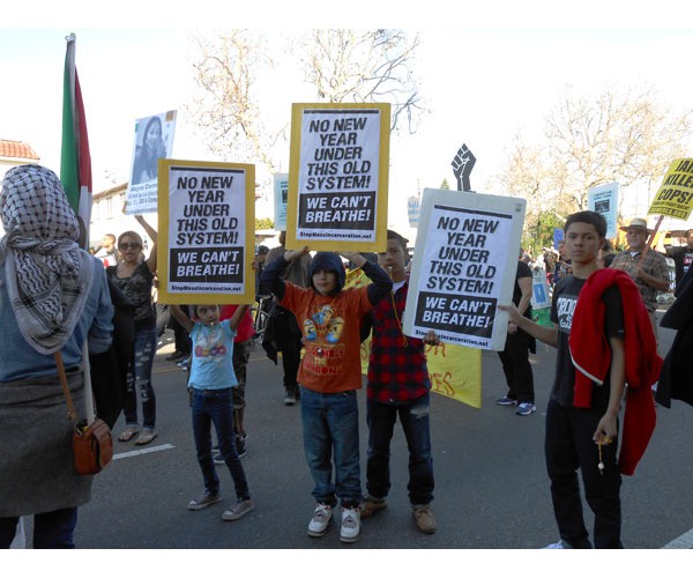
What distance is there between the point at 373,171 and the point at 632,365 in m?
1.76

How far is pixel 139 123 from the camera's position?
5258mm

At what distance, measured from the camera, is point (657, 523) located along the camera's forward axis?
371 centimetres

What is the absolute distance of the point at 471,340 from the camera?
3449mm

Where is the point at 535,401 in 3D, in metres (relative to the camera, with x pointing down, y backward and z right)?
(1.27, -6.71, 2.13)

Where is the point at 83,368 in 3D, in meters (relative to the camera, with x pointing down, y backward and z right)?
(0.33, -2.47, -1.09)

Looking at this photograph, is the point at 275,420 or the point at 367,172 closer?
the point at 367,172

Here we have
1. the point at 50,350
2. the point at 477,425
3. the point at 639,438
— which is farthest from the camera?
the point at 477,425

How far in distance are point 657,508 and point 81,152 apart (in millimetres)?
4092

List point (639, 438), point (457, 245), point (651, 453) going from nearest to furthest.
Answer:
point (639, 438)
point (457, 245)
point (651, 453)

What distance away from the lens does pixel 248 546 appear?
351cm

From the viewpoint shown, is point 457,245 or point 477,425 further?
point 477,425

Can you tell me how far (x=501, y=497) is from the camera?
4148 millimetres

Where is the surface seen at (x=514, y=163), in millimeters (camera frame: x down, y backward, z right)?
(-8066, -38375, 10817)

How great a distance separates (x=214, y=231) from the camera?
390cm

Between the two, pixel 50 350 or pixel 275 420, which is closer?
pixel 50 350

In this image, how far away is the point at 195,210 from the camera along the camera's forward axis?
3881mm

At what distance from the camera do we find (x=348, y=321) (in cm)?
357

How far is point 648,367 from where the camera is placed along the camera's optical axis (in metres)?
2.87

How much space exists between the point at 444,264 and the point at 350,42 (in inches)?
742

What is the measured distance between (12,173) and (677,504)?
4313 mm

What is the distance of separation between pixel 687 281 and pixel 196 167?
286cm

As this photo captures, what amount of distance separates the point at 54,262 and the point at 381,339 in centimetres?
198
